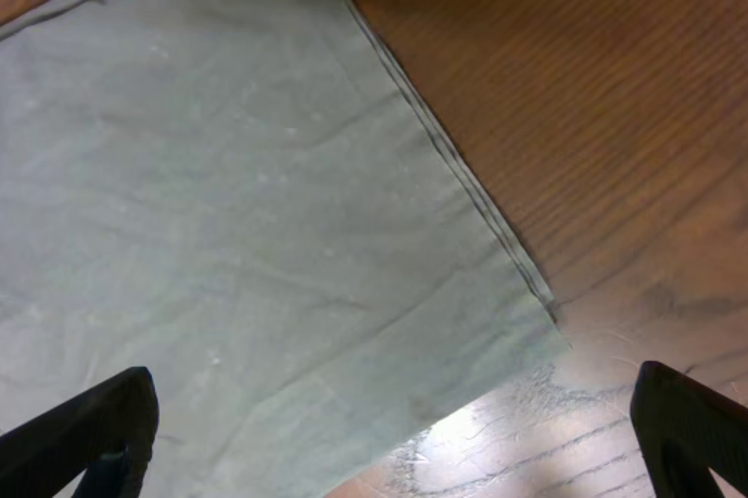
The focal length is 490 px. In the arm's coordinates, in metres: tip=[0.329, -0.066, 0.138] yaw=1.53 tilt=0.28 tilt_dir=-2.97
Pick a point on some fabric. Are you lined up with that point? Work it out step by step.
Fabric: at (210, 216)
Where the gripper would land: (410, 251)
Offset right in the image ≈ -0.102 m
Offset up in the image ≈ 0.017 m
Image right, in the arm's axes = (cos(yaw), sin(yaw)) = (cos(1.53), sin(1.53)) = (0.041, 0.999)
Image up, in the arm's axes = (-sin(yaw), cos(yaw)) = (-0.999, 0.041)
Move = offset right × image right + offset up × image up = -0.102 × (0.041, 0.999) + 0.017 × (-0.999, 0.041) = (-0.021, -0.101) m
Goal = tip + move = (0.329, -0.066) + (-0.021, -0.101) = (0.308, -0.167) m
Distance to move = √((-0.021)² + (-0.101)²) = 0.103 m
Lined up (within 0.02 m)? 0.103 ≥ 0.02, so no
